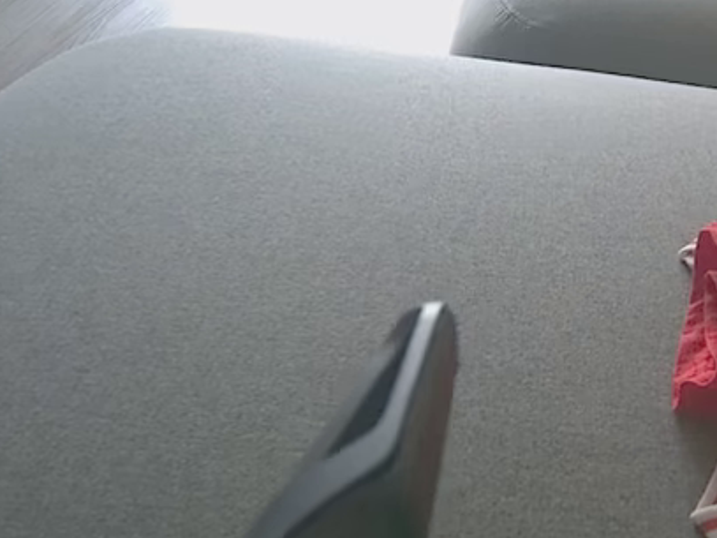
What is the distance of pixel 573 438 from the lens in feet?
0.96

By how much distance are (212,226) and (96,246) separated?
1.72 inches

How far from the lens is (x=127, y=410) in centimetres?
31.6

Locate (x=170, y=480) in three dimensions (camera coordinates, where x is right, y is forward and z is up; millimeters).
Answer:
(-55, 293, -65)

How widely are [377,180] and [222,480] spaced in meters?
0.17

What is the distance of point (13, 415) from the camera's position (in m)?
0.32

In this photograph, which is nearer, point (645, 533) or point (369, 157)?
point (645, 533)

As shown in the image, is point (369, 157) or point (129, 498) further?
point (369, 157)

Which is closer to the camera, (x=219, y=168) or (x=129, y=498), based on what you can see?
(x=129, y=498)

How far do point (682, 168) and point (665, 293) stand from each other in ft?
0.35

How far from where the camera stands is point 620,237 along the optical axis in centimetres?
37.4

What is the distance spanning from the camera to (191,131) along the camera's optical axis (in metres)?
0.46

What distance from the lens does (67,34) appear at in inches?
56.96

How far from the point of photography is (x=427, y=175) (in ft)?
1.36

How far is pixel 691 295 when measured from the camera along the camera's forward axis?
1.104 ft

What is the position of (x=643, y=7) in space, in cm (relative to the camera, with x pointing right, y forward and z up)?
(23.3, 68.6, 22.1)

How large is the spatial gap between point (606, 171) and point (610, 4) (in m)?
0.34

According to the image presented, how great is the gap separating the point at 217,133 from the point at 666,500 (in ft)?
0.94

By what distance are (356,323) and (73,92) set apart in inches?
9.98

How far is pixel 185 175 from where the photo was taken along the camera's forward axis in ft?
1.40

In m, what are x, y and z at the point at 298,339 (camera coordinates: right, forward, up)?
(-0.020, 0.333, -0.025)
